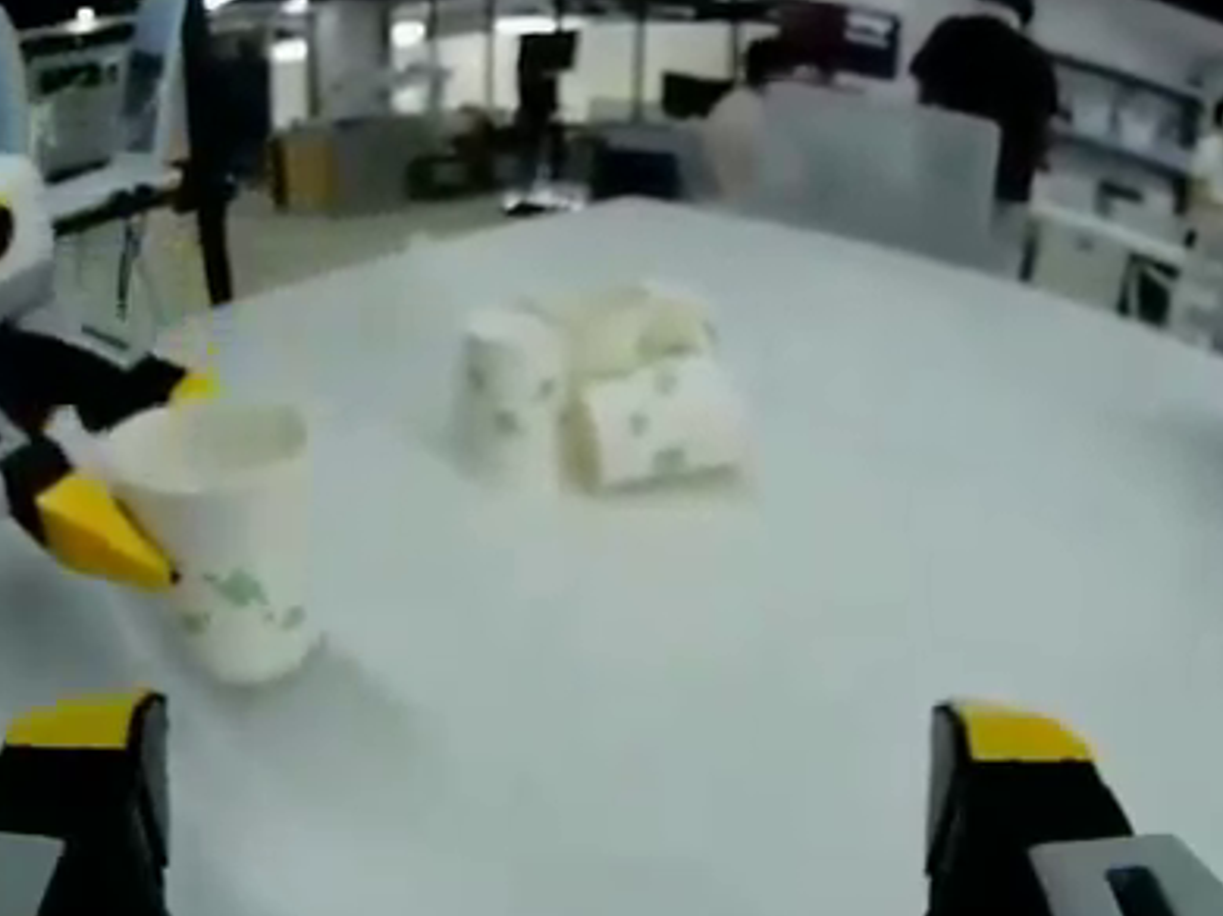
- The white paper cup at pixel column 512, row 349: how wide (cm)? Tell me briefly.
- The white paper cup at pixel column 512, row 349 has a width of 5.7 centimeters.
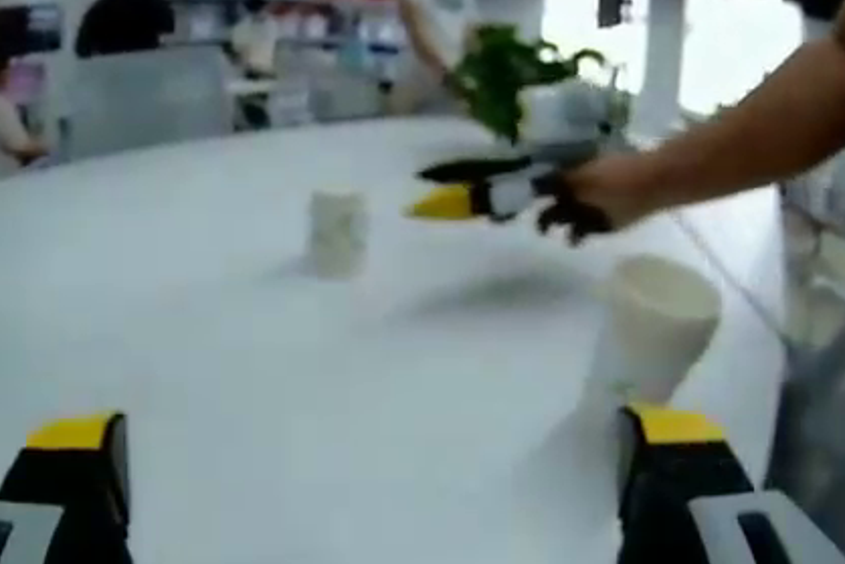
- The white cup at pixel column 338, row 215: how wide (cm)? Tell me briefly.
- The white cup at pixel column 338, row 215 has a width of 5.4 centimeters.
